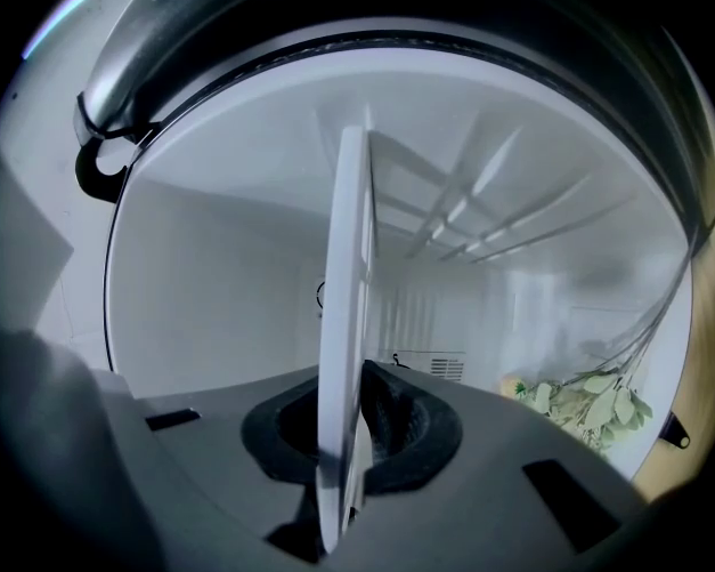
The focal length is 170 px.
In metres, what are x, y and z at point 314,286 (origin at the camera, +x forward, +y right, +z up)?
(0.215, -0.055, 0.000)

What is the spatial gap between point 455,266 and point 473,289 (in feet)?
0.126

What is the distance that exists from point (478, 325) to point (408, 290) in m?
0.105

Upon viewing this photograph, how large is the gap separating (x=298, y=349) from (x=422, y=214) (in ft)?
0.685

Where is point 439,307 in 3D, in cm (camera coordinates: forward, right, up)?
(19.6, 9.9, -2.7)

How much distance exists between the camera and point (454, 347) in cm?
19.4

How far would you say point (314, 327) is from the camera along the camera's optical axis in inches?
8.48

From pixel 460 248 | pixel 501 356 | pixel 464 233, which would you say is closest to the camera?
pixel 464 233

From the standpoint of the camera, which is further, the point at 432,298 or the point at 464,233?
the point at 432,298

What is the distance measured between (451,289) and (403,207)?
13.8 cm

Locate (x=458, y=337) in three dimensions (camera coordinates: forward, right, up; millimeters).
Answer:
(194, 126, -65)

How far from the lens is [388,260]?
0.644ft

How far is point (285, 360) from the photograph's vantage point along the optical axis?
0.196 meters

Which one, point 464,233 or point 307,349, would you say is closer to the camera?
point 464,233

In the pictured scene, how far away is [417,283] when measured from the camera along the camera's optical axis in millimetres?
197

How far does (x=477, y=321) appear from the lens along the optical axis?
0.193m

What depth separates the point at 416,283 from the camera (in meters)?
0.197

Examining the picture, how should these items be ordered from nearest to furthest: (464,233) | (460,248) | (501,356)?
(464,233)
(460,248)
(501,356)

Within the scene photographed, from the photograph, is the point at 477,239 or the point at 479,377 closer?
the point at 477,239

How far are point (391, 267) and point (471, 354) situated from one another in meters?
0.154

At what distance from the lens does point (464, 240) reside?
0.416ft

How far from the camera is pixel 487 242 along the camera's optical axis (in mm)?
122
